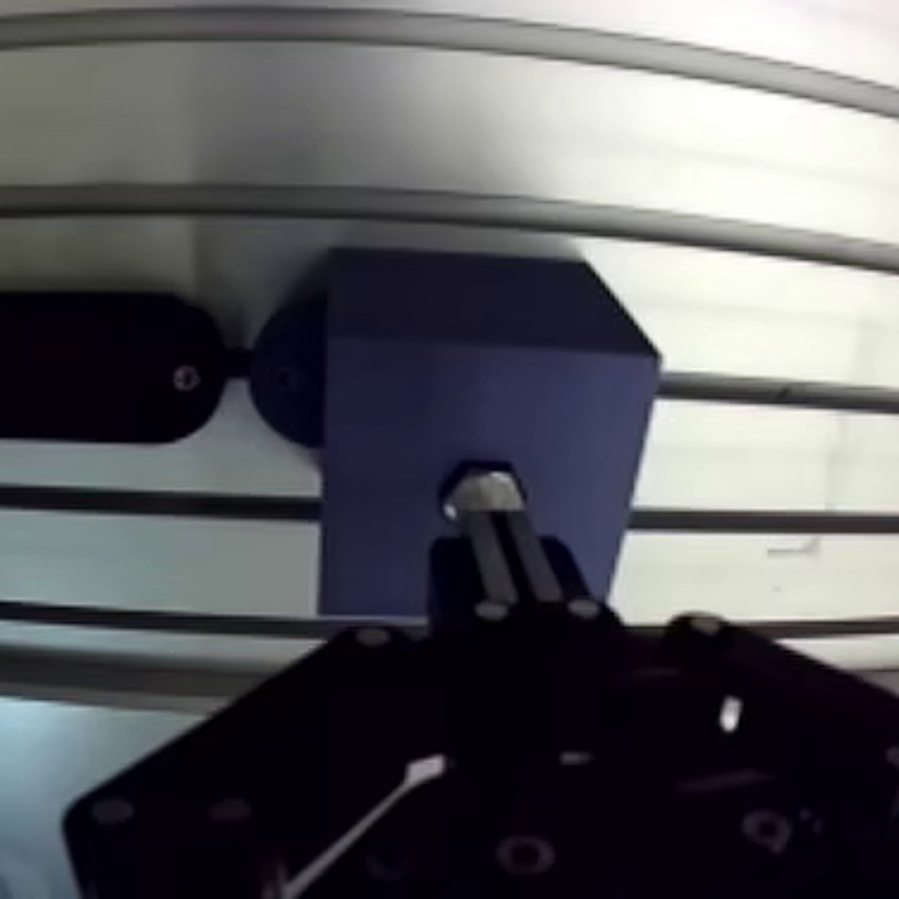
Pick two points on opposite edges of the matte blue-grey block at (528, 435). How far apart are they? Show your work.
True size ≈ 7.3 cm
Edge pixels: (326, 433), (644, 437)
Apparent size = √((644 - 326)² + (437 - 433)²) = 318 px
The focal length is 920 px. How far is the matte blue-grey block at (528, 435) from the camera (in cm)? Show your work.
Distance from the camera = focal length · true size / apparent size = 920 · 7.3 / 318 = 21.1 cm
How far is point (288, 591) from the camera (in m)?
0.313
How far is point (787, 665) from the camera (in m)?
0.118
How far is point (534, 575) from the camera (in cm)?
15.0
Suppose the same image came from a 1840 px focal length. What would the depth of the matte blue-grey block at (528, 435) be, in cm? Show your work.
Distance from the camera = focal length · true size / apparent size = 1840 · 7.3 / 318 = 42.2 cm
